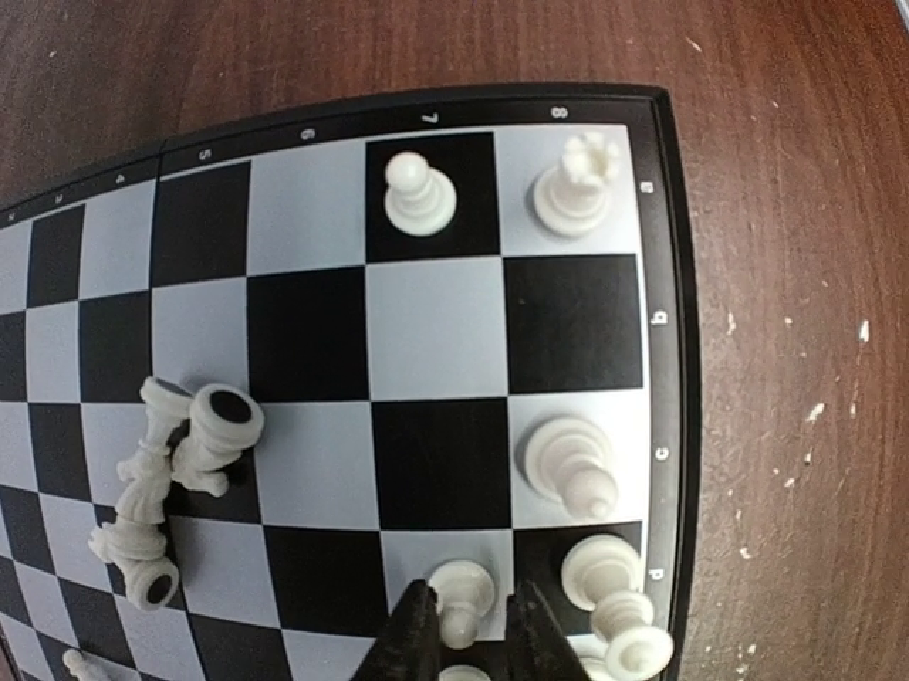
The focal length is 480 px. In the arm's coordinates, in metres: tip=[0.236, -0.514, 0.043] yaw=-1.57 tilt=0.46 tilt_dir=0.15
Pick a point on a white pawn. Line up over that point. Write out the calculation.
White pawn: pixel (421, 197)
Going straight down, the gripper lands at: (473, 601)
Offset right in the image: about -0.011 m
Offset up in the image: about 0.086 m
Image right, in the arm's axes = (cos(yaw), sin(yaw)) = (cos(-1.57), sin(-1.57)) = (0.001, -1.000)
Image up, in the arm's axes = (-sin(yaw), cos(yaw)) = (1.000, 0.001)
Move = offset right * image right + offset up * image up = -0.011 * (0.001, -1.000) + 0.086 * (1.000, 0.001) = (0.086, 0.011) m
Goal = tip + move = (0.236, -0.514) + (0.086, 0.011) = (0.322, -0.503) m
Length of the move = sqrt(0.086^2 + 0.011^2) = 0.087 m
Lined up already (within 0.02 m)? 0.087 >= 0.02, so no
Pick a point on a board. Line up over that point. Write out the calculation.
Board: pixel (232, 254)
Going straight down, the gripper lands at: (473, 601)
Offset right in the image: about -0.063 m
Offset up in the image: about 0.079 m
Image right, in the arm's axes = (cos(yaw), sin(yaw)) = (cos(-1.57), sin(-1.57)) = (0.001, -1.000)
Image up, in the arm's axes = (-sin(yaw), cos(yaw)) = (1.000, 0.001)
Move = offset right * image right + offset up * image up = -0.063 * (0.001, -1.000) + 0.079 * (1.000, 0.001) = (0.079, 0.063) m
Goal = tip + move = (0.236, -0.514) + (0.079, 0.063) = (0.315, -0.451) m
Length of the move = sqrt(0.079^2 + 0.063^2) = 0.101 m
Lined up already (within 0.02 m)? 0.101 >= 0.02, so no
